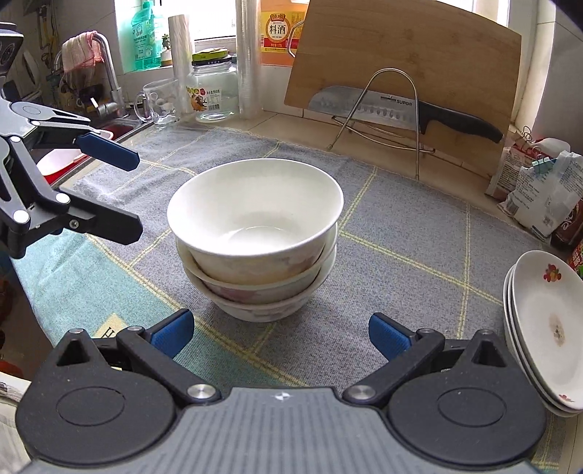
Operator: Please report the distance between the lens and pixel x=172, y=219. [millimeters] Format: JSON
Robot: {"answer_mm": 151}
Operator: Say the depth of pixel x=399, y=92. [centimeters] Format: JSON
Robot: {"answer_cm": 31.0}
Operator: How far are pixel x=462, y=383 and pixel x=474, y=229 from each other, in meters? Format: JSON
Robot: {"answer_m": 0.313}
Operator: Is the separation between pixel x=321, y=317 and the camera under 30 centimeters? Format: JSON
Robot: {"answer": true}
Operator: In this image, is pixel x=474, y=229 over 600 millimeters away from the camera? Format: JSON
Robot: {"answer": false}
